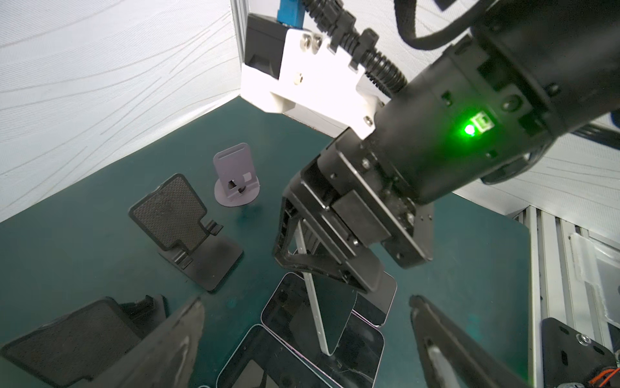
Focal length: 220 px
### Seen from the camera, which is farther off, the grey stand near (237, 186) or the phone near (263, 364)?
The grey stand

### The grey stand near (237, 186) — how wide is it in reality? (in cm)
6.3 cm

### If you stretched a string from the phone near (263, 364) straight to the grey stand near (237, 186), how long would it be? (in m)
0.234 m

